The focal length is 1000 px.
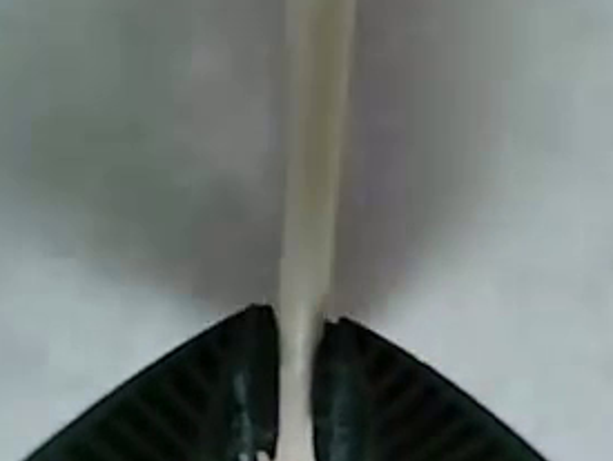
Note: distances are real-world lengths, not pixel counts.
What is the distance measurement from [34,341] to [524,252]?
0.064 meters

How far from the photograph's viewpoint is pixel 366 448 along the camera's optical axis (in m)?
0.112

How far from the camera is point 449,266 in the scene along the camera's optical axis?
0.425 ft

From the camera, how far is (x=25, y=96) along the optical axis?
4.76 inches

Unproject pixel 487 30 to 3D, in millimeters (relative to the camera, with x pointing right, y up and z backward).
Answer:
(22, 24, -120)

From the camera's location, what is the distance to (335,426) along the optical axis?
0.120m

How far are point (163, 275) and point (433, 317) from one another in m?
0.035

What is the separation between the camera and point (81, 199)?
0.125m

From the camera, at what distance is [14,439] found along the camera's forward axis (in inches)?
5.34

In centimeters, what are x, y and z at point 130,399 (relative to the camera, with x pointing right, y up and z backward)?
(-1.9, -1.9, -11.2)

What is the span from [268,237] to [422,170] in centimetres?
2.1

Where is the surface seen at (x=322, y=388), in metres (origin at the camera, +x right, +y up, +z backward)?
(0.002, -0.020, -0.125)

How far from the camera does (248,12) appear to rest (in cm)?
11.9

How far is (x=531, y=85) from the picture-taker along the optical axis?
0.401 feet

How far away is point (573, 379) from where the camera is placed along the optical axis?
0.135m

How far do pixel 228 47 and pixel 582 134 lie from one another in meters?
0.045

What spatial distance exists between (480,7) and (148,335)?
0.059 metres
